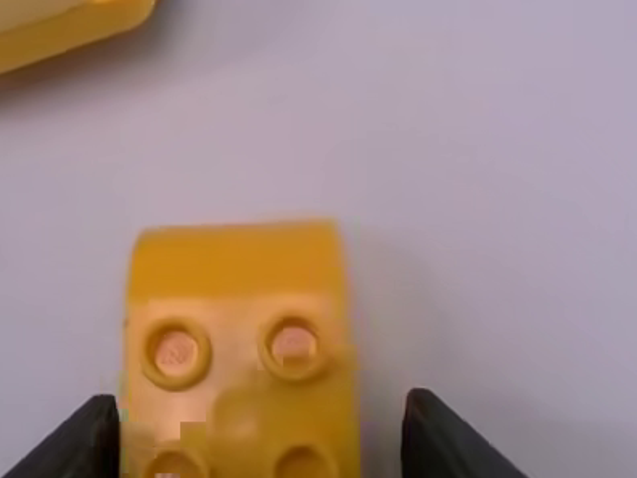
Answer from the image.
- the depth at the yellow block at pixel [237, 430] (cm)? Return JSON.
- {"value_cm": 8.1}
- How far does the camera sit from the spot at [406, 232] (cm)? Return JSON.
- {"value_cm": 11.5}
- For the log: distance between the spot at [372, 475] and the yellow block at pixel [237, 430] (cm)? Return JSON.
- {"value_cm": 3.2}
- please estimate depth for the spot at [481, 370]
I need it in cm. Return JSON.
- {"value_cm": 10.9}
